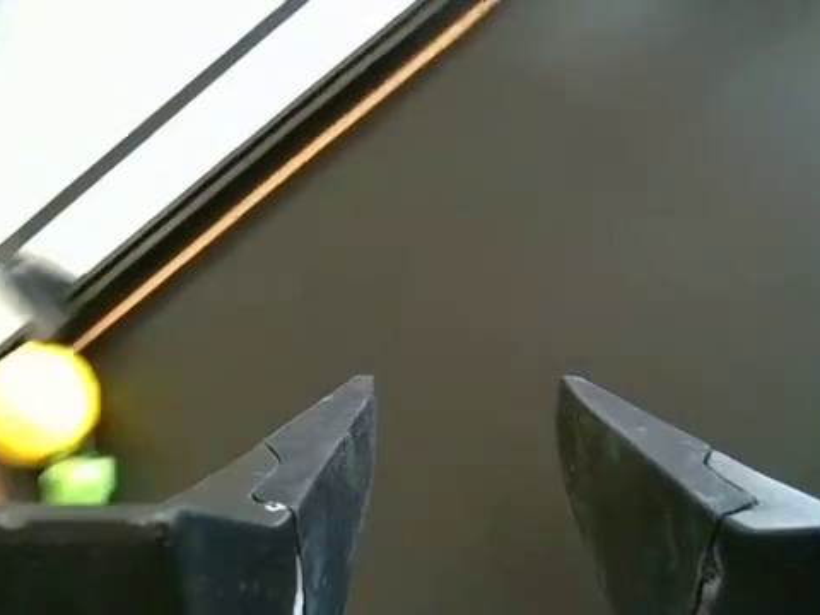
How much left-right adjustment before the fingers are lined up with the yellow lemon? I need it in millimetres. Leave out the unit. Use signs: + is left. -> 211
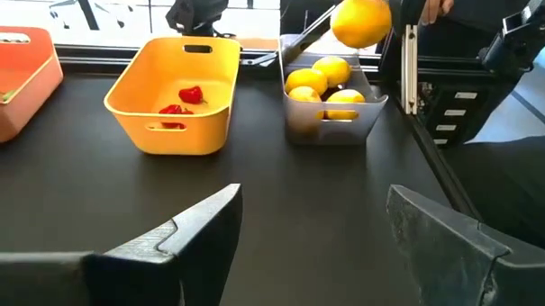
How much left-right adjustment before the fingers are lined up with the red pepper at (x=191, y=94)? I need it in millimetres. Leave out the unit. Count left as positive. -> 165
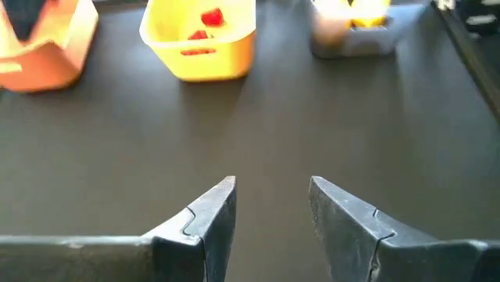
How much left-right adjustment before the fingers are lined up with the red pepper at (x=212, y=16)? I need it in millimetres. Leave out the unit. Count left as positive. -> 74
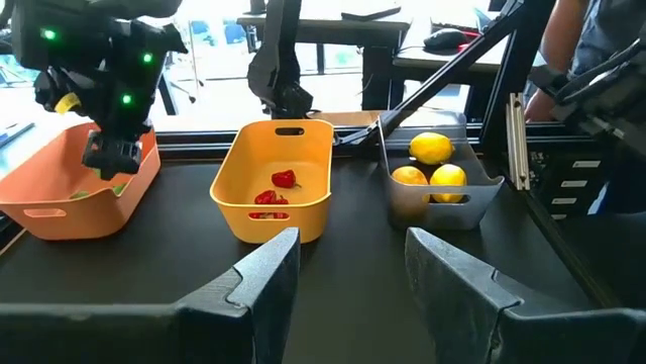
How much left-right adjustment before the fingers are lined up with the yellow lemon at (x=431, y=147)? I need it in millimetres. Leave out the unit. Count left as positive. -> -150
